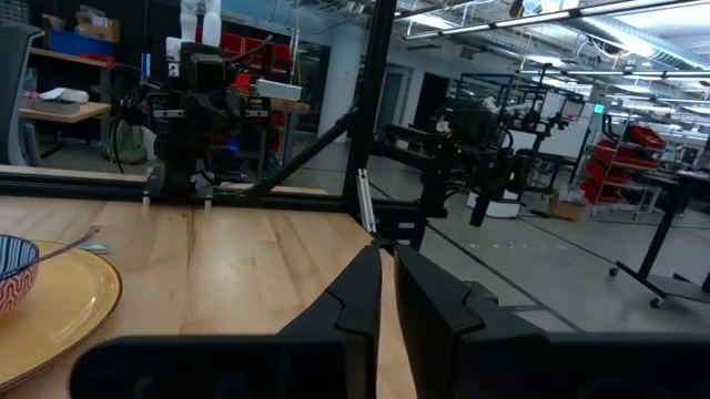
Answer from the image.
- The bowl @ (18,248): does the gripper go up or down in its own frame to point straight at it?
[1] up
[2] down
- [2] down
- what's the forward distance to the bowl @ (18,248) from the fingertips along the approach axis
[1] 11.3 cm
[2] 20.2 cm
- [2] 20.2 cm
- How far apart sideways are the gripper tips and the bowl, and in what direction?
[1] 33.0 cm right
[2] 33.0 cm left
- [2] 33.0 cm left
